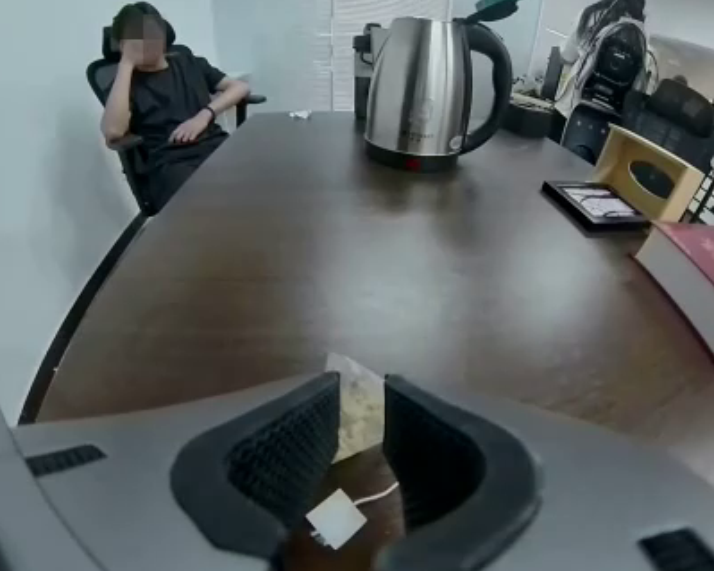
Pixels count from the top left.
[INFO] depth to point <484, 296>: 0.20 m
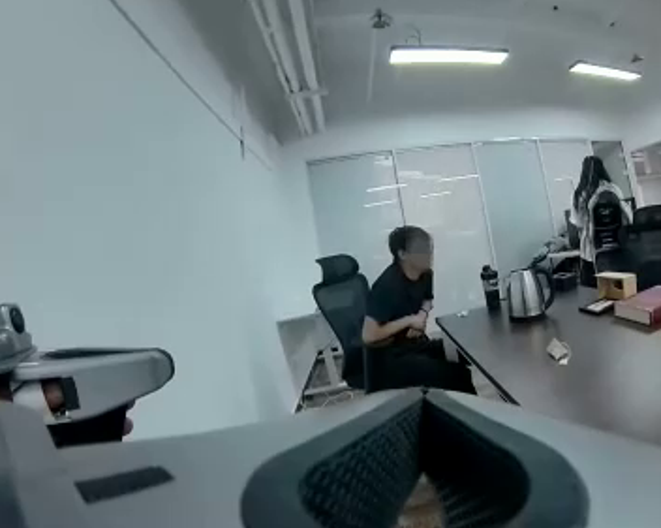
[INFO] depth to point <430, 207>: 3.37 m
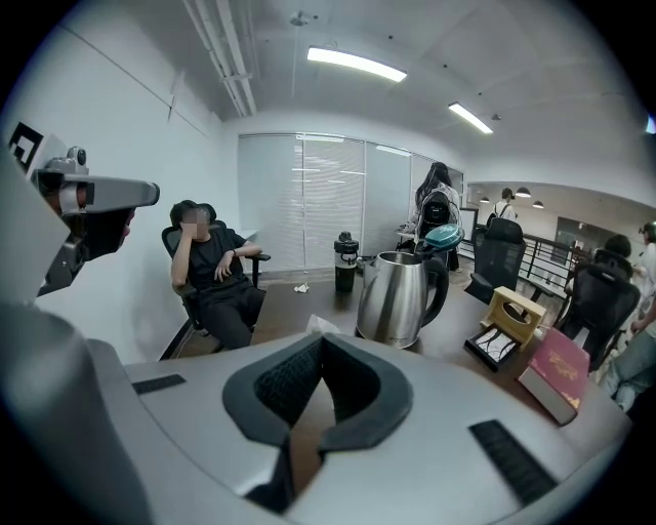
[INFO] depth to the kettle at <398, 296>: 0.28 m
